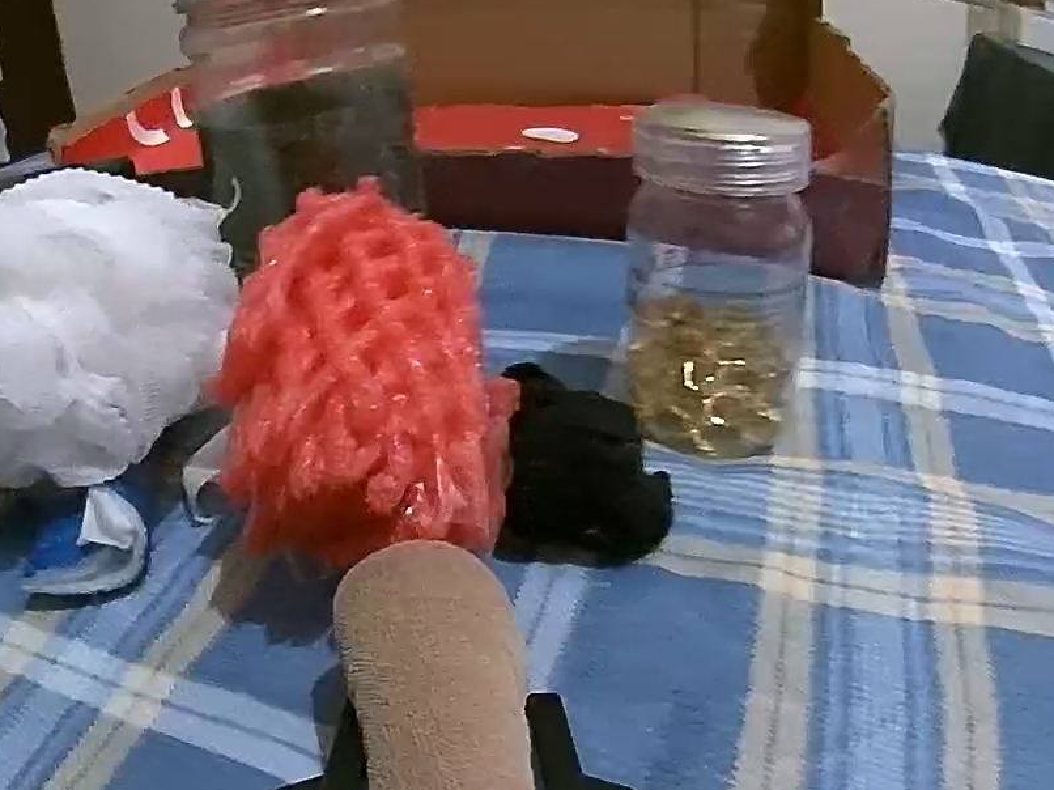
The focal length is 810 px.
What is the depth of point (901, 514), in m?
0.162
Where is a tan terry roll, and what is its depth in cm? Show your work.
Position in the image: (434, 649)
Edges: (358, 724), (528, 692)
Size in the image = sqrt((528 - 358)^2 + (724 - 692)^2) = 173 px
Actual size: about 2.2 cm
Distance = focal length * actual size / size in the image = 810 * 2.2 / 173 = 10.3 cm
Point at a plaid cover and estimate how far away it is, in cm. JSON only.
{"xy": [1042, 597], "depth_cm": 13.7}
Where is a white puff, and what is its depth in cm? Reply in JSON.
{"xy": [62, 335], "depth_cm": 15.0}
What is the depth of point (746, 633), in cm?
14.4
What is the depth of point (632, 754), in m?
0.126
